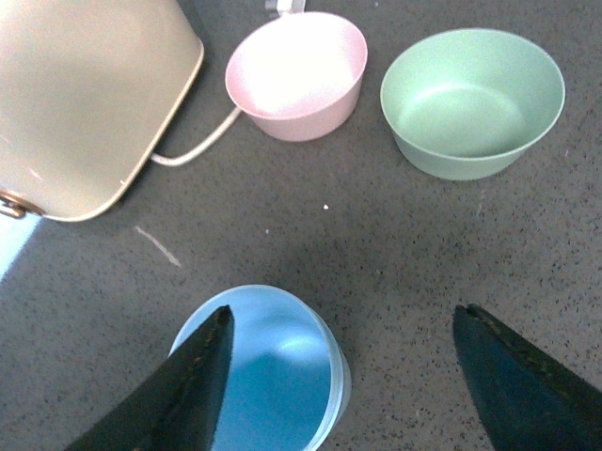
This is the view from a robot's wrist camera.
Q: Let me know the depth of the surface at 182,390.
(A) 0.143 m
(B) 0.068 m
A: (B) 0.068 m
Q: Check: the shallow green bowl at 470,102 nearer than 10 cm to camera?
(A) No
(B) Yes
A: (A) No
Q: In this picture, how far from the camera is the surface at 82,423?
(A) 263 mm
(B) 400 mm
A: (A) 263 mm
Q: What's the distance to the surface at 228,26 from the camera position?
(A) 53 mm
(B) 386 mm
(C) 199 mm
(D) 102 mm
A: (B) 386 mm
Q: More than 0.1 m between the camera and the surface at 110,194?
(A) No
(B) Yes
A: (B) Yes
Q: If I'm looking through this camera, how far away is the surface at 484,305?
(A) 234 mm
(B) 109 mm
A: (A) 234 mm
